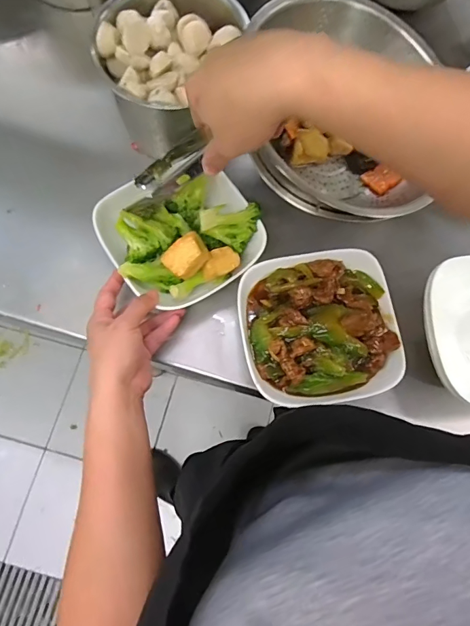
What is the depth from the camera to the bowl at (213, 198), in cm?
42.9
